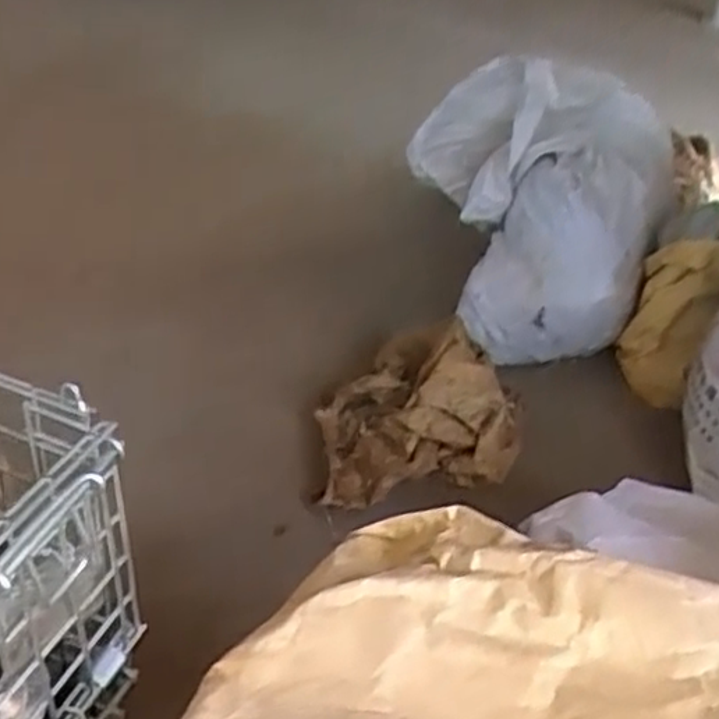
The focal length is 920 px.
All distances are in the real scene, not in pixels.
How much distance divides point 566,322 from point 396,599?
3.520 feet

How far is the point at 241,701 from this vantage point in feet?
2.354

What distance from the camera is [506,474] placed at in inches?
64.25

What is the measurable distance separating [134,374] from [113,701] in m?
1.219

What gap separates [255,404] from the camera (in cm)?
215.0

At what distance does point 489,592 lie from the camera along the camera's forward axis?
83.1cm

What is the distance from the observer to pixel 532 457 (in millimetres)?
1660

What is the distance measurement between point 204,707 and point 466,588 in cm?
26.4

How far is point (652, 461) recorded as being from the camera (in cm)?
171.2

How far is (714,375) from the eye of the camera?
1556mm

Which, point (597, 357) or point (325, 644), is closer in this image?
point (325, 644)

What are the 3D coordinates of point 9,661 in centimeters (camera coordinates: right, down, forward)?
(-25.3, 21.8, 66.4)

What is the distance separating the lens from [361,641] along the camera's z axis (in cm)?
79.7

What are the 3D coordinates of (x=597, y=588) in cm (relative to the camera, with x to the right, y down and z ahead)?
(21.1, 20.3, 81.9)

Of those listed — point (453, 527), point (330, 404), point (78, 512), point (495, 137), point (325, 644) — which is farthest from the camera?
point (495, 137)

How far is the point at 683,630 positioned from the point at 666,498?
1.814ft

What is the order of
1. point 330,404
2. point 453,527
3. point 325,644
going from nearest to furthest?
point 325,644, point 453,527, point 330,404

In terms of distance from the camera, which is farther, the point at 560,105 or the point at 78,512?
the point at 560,105

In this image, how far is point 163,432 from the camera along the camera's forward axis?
81.28 inches

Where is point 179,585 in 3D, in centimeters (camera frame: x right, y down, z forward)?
(-27.5, 34.5, 140.2)

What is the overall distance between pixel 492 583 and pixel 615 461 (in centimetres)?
91.1

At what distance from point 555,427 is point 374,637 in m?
0.954

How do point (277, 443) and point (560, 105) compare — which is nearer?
point (560, 105)
